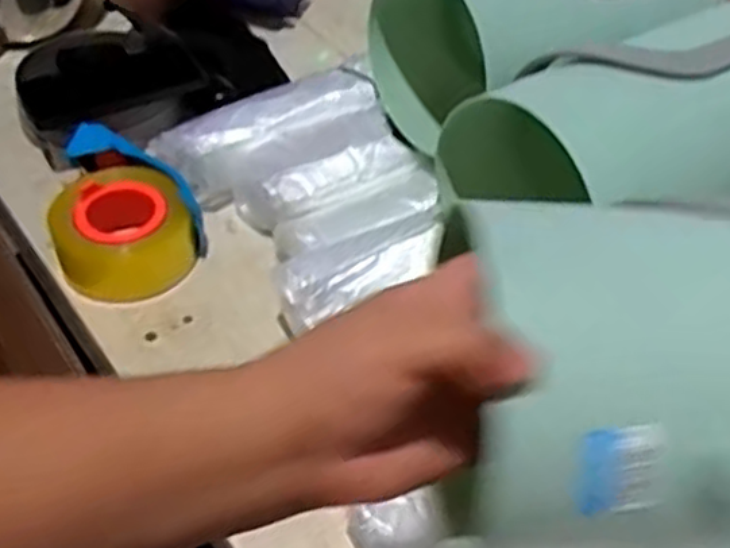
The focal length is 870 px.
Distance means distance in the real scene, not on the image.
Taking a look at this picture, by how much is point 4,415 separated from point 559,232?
0.744ft

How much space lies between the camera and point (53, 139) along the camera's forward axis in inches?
31.08

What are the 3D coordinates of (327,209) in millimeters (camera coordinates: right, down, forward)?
(-31, -53, 721)

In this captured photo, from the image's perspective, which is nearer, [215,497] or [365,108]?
[215,497]

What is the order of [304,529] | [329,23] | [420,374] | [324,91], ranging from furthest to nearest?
[329,23], [324,91], [304,529], [420,374]

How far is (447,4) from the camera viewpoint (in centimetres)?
67.6

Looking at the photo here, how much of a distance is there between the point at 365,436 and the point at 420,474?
0.041 meters

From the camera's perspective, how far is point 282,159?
0.778m

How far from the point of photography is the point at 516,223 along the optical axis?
1.148 feet

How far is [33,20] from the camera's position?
0.919 m

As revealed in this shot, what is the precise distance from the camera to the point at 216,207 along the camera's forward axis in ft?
2.545

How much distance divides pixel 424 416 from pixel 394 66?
0.482 metres

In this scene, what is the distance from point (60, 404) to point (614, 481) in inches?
8.17

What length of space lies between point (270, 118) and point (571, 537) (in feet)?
1.760

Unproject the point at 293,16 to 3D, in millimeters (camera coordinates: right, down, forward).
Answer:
(-82, -296, 1000)

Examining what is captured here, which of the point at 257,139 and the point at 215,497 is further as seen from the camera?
the point at 257,139

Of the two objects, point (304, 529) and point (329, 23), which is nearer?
point (304, 529)

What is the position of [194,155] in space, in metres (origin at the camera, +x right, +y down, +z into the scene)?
(-0.147, -0.102, 0.754)

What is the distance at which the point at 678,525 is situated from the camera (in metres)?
0.329

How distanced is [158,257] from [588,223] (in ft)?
1.397

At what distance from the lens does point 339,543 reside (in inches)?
22.09

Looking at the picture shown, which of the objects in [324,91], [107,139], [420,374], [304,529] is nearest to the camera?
[420,374]

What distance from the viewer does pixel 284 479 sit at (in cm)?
30.7
